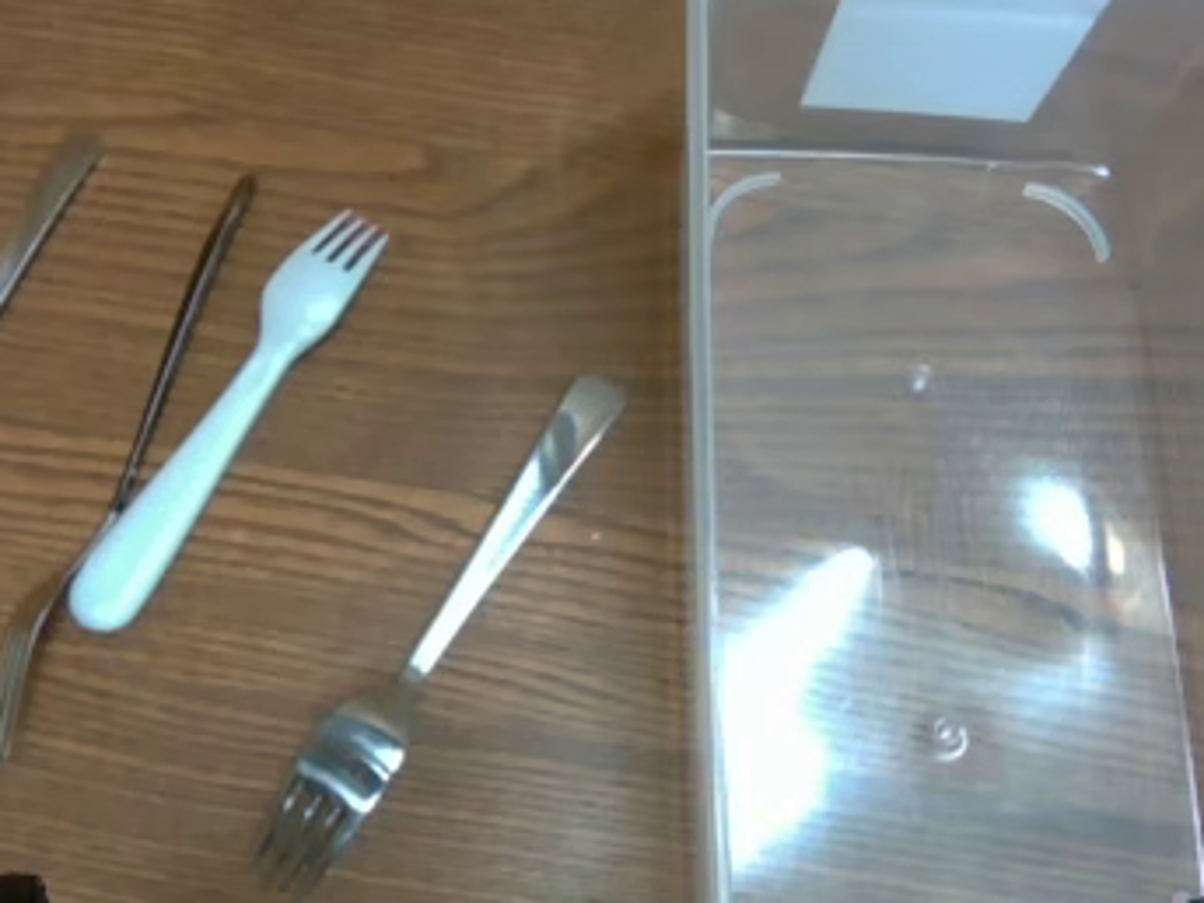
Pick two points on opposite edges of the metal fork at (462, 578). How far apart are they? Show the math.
Actual size ≈ 18.6 cm
Edges: (272, 887), (588, 375)
Size in pixels = √((588 - 272)² + (887 - 375)²) = 602 px
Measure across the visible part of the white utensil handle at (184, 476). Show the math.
Actual size ≈ 10.0 cm
Edges: (87, 623), (267, 352)
Size in pixels = √((267 - 87)² + (623 - 352)²) = 325 px
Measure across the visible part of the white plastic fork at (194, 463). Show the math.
Actual size ≈ 15.9 cm
Edges: (85, 628), (359, 217)
Size in pixels = √((359 - 85)² + (628 - 217)²) = 494 px
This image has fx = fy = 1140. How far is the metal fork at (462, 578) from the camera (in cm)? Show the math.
Depth = focal length · actual size / size in pixels = 1140 · 18.6 / 602 = 35.2 cm
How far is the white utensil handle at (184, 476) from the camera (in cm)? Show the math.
Depth = focal length · actual size / size in pixels = 1140 · 10.0 / 325 = 35.1 cm
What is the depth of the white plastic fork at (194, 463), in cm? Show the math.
Depth = focal length · actual size / size in pixels = 1140 · 15.9 / 494 = 36.7 cm
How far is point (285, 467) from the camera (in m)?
0.362
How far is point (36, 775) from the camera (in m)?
0.331
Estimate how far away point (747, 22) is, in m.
0.341
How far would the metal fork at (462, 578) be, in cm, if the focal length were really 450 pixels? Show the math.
Depth = focal length · actual size / size in pixels = 450 · 18.6 / 602 = 13.9 cm
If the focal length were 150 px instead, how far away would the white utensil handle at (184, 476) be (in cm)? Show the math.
Depth = focal length · actual size / size in pixels = 150 · 10.0 / 325 = 4.6 cm
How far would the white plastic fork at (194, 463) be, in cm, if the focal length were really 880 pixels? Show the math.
Depth = focal length · actual size / size in pixels = 880 · 15.9 / 494 = 28.3 cm
